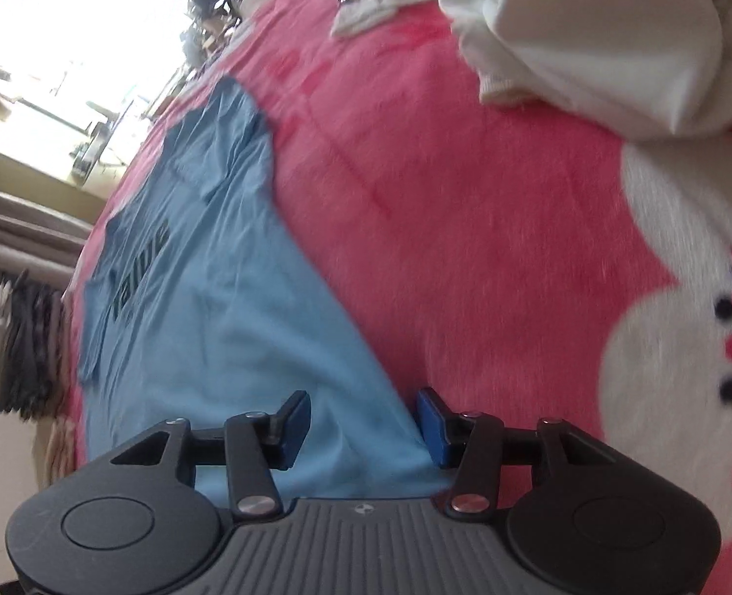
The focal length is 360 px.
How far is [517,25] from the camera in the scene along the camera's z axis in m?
0.120

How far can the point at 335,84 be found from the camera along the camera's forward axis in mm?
269

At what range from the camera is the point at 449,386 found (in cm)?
14.7

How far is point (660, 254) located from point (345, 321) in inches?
5.87

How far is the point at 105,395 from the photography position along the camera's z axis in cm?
36.6

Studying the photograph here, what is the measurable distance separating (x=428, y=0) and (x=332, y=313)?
28.3 cm

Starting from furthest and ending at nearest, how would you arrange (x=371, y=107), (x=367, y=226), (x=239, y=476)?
(x=371, y=107) → (x=367, y=226) → (x=239, y=476)

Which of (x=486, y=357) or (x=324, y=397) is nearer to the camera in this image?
(x=486, y=357)

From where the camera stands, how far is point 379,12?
10.39 inches

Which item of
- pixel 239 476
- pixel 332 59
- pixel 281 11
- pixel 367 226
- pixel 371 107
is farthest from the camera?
pixel 281 11

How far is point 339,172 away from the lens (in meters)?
0.225

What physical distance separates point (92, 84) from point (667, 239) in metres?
3.075

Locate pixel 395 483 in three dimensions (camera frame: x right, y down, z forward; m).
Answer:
(0.012, 0.073, 0.132)

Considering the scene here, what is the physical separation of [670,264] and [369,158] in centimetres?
17.3

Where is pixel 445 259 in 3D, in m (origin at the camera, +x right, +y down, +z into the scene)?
(0.036, -0.018, 0.166)

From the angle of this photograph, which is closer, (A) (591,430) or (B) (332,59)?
(A) (591,430)

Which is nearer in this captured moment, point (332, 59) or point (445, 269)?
point (445, 269)

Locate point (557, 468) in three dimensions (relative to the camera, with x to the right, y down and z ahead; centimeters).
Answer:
(3.9, 3.4, 6.1)

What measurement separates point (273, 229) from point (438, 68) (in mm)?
155

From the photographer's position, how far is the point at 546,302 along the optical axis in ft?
0.441

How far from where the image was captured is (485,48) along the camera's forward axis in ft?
0.497

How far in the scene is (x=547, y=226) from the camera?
0.142 metres

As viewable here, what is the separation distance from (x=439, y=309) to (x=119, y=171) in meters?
2.435
